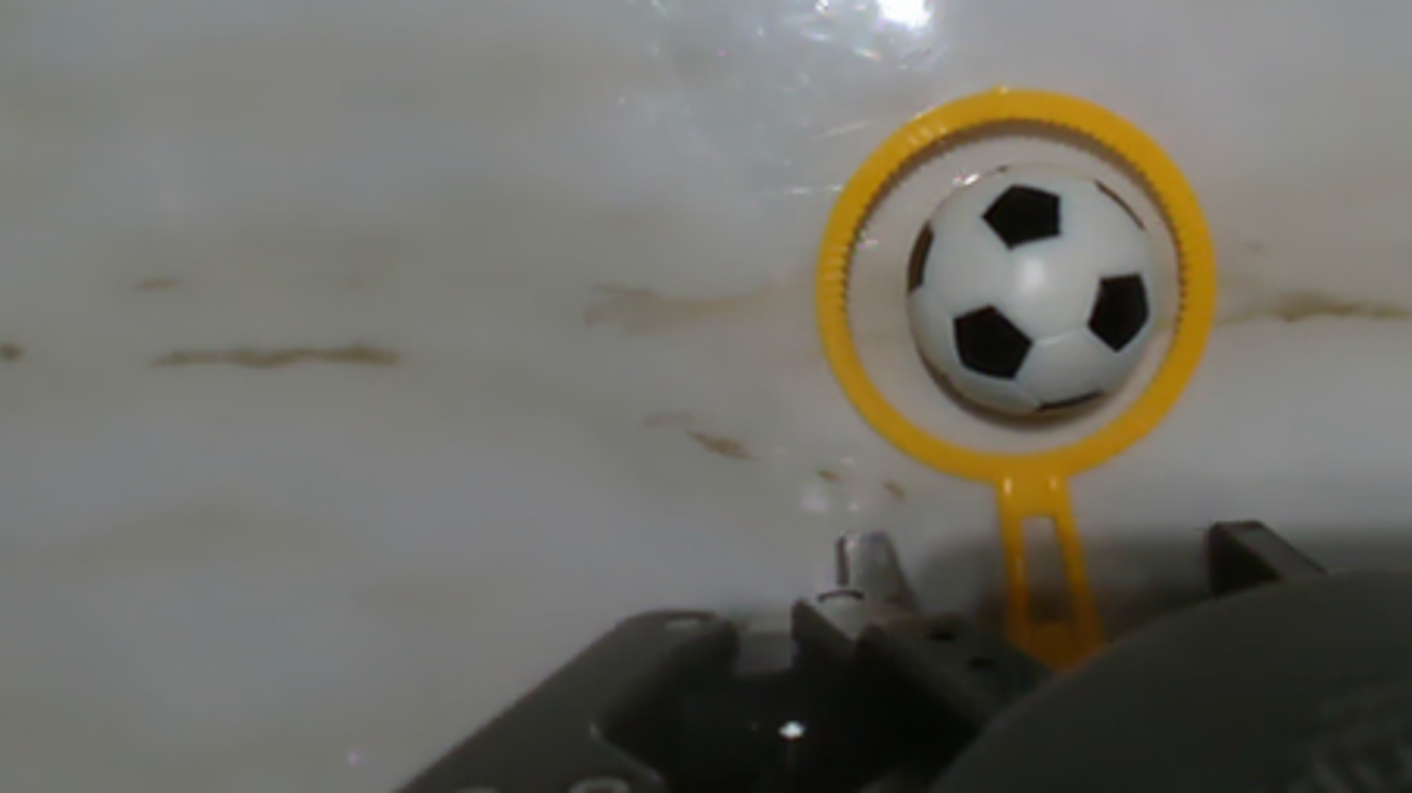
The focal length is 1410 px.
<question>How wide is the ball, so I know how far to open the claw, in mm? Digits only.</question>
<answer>32</answer>
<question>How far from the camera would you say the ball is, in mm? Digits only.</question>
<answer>184</answer>
